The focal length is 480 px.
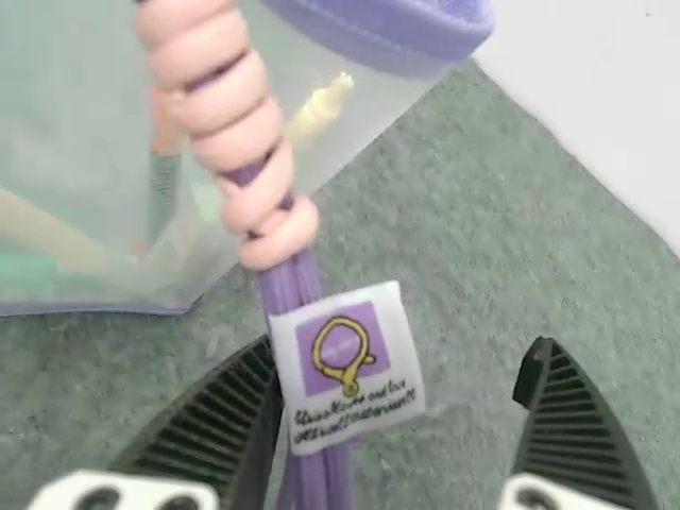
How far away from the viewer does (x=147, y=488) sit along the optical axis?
6.7 centimetres

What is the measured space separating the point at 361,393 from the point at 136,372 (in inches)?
7.13

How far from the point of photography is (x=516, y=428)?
0.337 m

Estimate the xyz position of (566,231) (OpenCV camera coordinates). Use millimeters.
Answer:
(206, -24, 456)

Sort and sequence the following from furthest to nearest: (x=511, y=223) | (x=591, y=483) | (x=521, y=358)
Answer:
(x=511, y=223) → (x=521, y=358) → (x=591, y=483)

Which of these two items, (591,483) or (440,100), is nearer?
(591,483)

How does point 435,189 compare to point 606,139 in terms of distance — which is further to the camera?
point 606,139

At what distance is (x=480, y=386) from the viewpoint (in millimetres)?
337

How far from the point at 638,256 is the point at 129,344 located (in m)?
0.482

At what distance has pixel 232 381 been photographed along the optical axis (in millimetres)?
99

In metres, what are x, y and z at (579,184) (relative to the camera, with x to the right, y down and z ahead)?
(0.238, -0.074, 0.499)

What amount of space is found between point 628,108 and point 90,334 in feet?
1.590

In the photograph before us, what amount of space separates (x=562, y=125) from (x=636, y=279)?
0.173 m

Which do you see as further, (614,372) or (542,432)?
(614,372)

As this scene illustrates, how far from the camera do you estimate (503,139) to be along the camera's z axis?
1.533 ft

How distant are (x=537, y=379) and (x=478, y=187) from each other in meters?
0.335

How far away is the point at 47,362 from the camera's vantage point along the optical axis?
225mm

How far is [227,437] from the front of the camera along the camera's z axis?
86 mm

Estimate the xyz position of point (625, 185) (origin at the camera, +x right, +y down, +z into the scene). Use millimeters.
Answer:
(291, -75, 510)

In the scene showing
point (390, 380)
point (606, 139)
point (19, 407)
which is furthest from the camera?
point (606, 139)

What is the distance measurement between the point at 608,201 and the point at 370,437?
15.11 inches

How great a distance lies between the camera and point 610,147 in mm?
491

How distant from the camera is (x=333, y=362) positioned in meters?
0.098
